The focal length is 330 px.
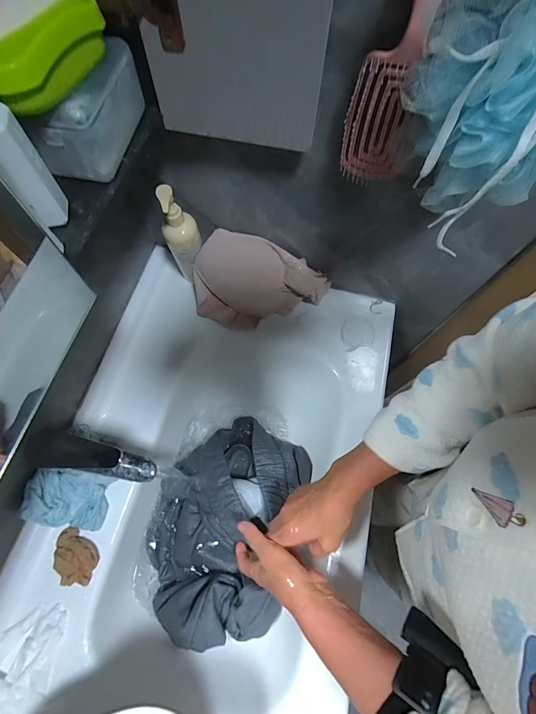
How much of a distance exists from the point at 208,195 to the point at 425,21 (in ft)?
1.061

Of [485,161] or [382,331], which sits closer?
[485,161]

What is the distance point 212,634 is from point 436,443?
409 mm

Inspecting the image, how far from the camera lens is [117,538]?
0.489 metres

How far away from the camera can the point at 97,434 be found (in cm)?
51.0

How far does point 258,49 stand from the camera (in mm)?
291

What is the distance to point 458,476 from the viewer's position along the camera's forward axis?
262 mm

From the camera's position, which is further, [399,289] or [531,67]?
[399,289]

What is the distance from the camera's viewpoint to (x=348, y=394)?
574mm

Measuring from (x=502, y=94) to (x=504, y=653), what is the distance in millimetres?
356

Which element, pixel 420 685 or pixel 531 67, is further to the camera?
pixel 420 685

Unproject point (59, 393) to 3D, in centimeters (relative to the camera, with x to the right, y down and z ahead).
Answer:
(-29.5, 5.2, 46.5)

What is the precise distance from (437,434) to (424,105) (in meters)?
0.301

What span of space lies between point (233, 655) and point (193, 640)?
0.060m

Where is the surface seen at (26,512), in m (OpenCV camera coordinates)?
(-0.305, 0.196, 0.416)

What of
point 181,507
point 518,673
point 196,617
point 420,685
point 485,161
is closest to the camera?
point 518,673

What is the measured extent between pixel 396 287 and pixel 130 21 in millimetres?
483

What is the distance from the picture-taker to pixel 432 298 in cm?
58.5

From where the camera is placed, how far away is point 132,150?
0.334 meters

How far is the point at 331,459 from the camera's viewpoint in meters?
0.557

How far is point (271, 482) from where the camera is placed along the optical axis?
20.53 inches

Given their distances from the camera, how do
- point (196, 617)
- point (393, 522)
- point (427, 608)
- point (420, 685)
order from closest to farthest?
point (420, 685) < point (427, 608) < point (196, 617) < point (393, 522)

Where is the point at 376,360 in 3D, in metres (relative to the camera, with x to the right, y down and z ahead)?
(0.193, 0.006, 0.583)
